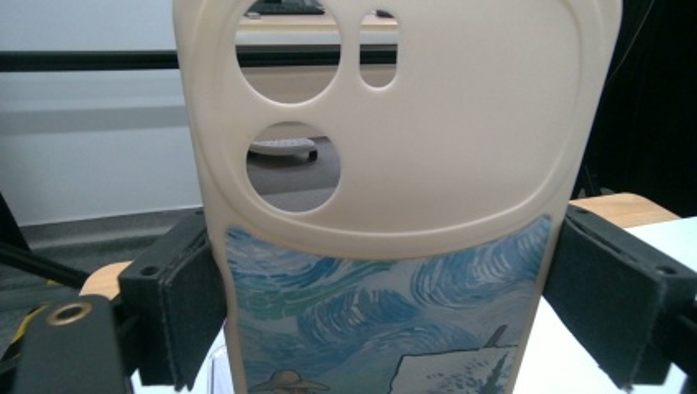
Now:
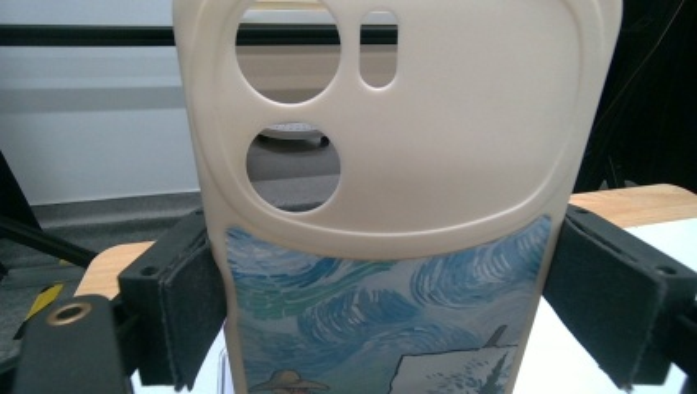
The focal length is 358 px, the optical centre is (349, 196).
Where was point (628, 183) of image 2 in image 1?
[604, 190]
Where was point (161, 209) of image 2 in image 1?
[151, 227]
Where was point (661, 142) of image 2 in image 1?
[633, 151]
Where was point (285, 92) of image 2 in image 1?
hidden
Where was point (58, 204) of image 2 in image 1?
[46, 224]
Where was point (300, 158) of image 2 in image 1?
[288, 173]
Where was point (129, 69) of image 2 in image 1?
[118, 91]
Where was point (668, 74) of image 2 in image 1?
[634, 89]
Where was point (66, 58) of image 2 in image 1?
[56, 81]
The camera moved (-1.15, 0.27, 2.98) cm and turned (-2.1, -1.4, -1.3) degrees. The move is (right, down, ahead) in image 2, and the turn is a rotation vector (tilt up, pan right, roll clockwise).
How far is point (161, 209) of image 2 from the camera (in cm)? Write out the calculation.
In image 1: (151, 227)
Lens distortion: small
Without the rotation = (151, 227) rotated by (2.1, 1.4, 1.3) degrees = (162, 209)
Disparity in x = 162 − 161 = 1 px, too small to triangulate
Depth by eye ≈ 134.5 cm
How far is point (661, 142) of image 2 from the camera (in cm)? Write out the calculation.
In image 1: (633, 151)
Lens distortion: small
Without the rotation = (633, 151) rotated by (2.1, 1.4, 1.3) degrees = (650, 143)
Disparity in x = 650 − 661 = -11 px
Pixels from centre = 650 − 349 = 301 px
Depth = (focal length × move right − pixels from centre × move ahead) ÷ disparity = (358 × (-1.15) − 301 × 2.98) ÷ (-11) = (-411.7 − 896.98) ÷ (-11) = -1308.68 ÷ (-11) = 119.0 cm
